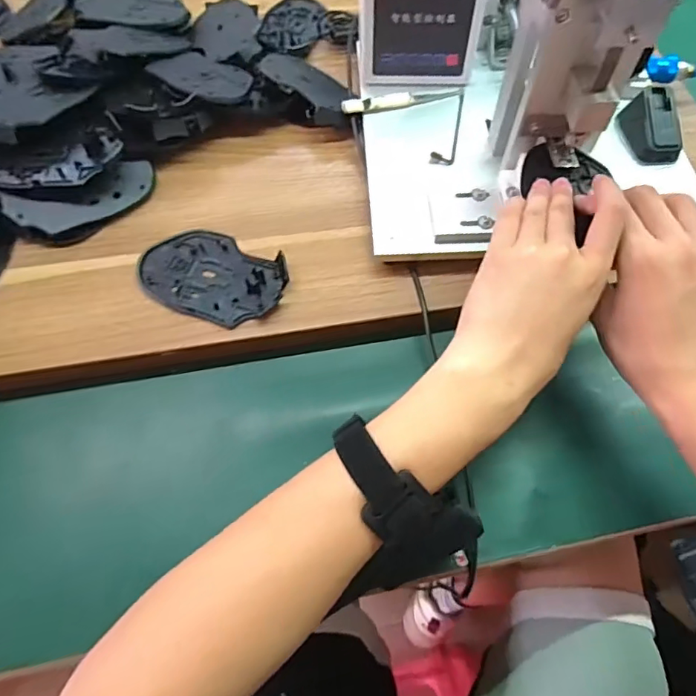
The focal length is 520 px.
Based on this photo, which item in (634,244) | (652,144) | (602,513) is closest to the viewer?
(634,244)

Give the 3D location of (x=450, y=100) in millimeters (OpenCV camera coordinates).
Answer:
(100, -241, 477)

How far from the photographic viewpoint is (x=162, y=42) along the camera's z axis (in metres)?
0.52

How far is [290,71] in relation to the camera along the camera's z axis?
492 millimetres

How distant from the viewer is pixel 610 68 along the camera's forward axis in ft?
0.99

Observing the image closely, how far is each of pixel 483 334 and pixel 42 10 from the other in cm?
60.0

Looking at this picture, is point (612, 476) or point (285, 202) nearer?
point (612, 476)

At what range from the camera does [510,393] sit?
297mm

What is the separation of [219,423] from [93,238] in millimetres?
187

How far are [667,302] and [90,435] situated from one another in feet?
1.31

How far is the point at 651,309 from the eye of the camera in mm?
301

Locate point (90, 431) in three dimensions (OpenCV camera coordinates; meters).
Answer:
(-0.182, 0.057, 0.401)

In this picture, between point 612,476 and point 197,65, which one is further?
point 197,65

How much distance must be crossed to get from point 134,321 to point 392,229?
0.21 m

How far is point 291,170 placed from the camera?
47.9 centimetres

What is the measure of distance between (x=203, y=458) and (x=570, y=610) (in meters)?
0.36

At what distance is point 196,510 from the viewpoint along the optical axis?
37.2cm

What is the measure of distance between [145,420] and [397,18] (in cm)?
38.9

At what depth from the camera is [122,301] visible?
0.42 metres

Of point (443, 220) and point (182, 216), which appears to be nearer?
point (443, 220)

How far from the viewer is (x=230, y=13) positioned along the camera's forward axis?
0.54 m

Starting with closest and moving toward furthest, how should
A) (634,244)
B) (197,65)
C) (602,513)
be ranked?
(634,244), (602,513), (197,65)

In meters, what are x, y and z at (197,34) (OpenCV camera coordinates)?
(-0.159, -0.337, 0.545)
